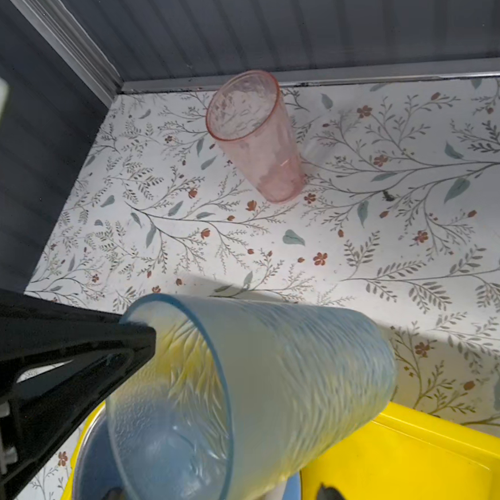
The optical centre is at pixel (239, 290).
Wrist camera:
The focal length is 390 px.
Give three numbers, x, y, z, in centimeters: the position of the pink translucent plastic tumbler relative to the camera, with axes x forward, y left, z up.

(44.2, -2.5, 18.6)

